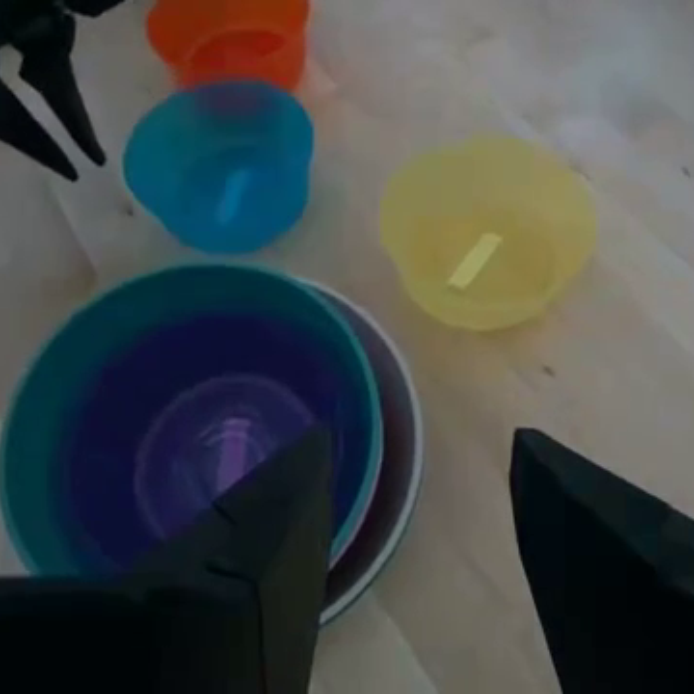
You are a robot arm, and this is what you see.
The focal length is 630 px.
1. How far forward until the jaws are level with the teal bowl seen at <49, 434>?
approx. 13.6 cm
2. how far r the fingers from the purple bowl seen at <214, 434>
approx. 20.8 cm
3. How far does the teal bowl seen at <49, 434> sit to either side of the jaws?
13.8 cm to the left
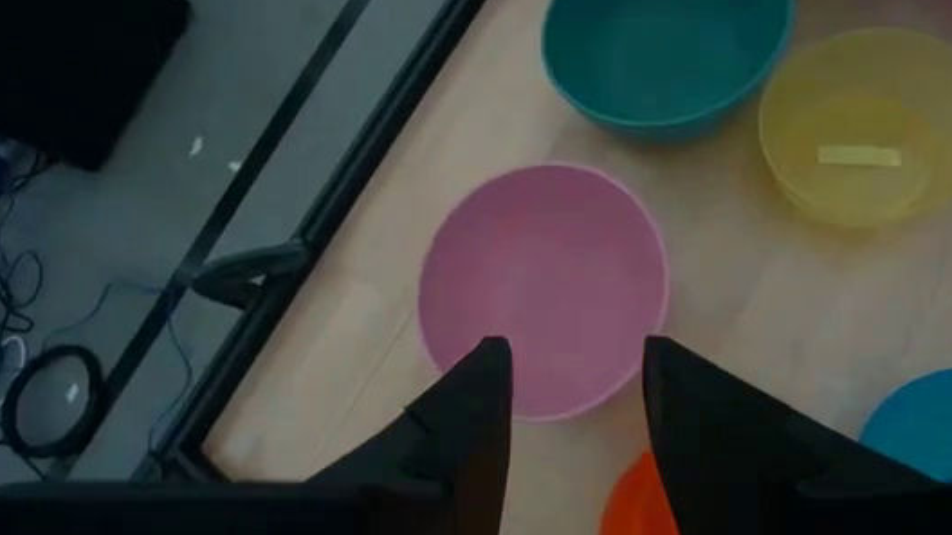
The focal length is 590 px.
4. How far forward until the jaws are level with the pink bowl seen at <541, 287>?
approx. 26.2 cm
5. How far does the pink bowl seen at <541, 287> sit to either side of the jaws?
0.4 cm to the left
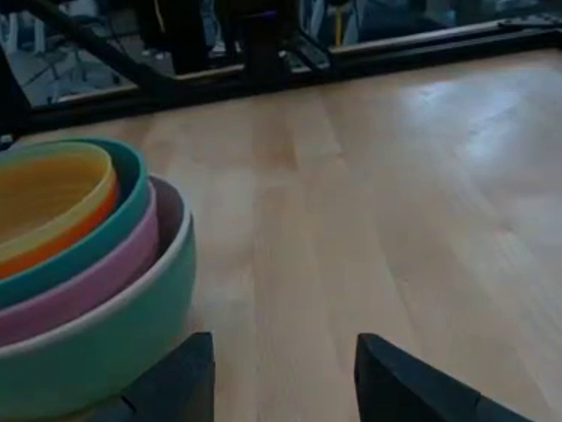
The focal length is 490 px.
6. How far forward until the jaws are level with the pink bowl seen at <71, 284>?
approx. 9.5 cm
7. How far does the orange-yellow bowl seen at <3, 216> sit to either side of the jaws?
14.9 cm to the left
